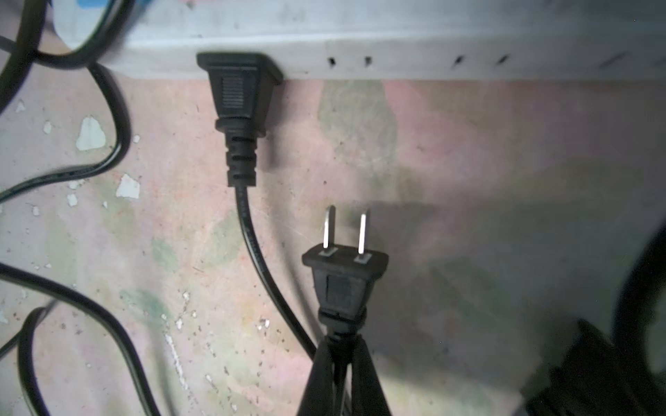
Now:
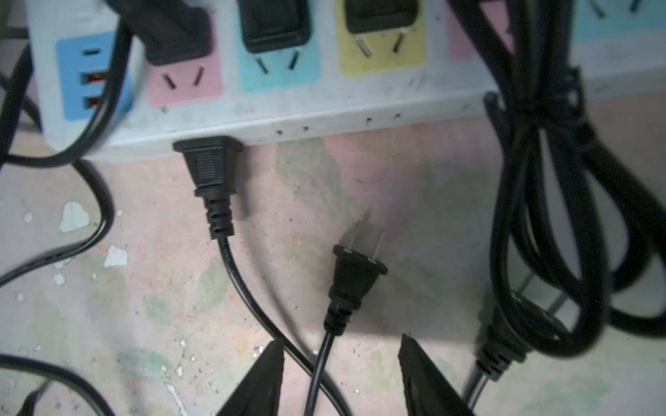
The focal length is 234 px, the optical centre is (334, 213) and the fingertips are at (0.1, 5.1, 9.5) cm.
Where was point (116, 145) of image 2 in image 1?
[134, 49]
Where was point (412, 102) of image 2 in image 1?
[540, 34]
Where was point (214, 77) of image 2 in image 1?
out of view
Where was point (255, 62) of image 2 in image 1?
out of view
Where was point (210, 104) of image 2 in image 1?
[249, 3]
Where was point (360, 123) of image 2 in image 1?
[444, 64]
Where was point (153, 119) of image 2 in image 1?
[176, 16]
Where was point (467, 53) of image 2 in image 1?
out of view
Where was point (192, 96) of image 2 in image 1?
out of view
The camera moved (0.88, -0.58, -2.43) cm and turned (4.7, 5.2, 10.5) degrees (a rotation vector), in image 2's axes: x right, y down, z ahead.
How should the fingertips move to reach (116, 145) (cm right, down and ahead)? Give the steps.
In image 1: (134, 49)
Lens distortion: small, but non-square pixels can throw off triangulation
Depth by eye ≈ 10.4 cm
Right of the camera ≈ -9.7 cm
Down from the camera ≈ -2.8 cm
From the fingertips = (right, down, depth) - fingertips = (-9.7, -2.8, 10.4) - (0.1, 5.1, 9.5) = (-9.8, -7.9, 0.9) cm
Between the fingers? no
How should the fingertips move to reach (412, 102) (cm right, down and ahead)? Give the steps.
In image 1: (540, 34)
Lens distortion: small
Without the rotation = (540, 34) rotated by (-4.7, -5.2, -10.5) degrees = (466, 45)
Parallax in y = 45 - 102 = -57 px
Pixels from centre = 45 - 213 = -168 px
Depth = (focal length * move down - pixels from centre * move ahead) / parallax = (234 * (-0.58) - (-168) * (-2.43)) / (-57) = (-135.72 - 408.24) / (-57) = -543.96 / (-57) = 9.5 cm
Right of the camera ≈ 3.2 cm
Down from the camera ≈ -4.2 cm
From the fingertips = (right, down, depth) - fingertips = (3.2, -4.2, 9.5) - (0.1, 5.1, 9.5) = (3.1, -9.3, 0.0) cm
Between the fingers? no
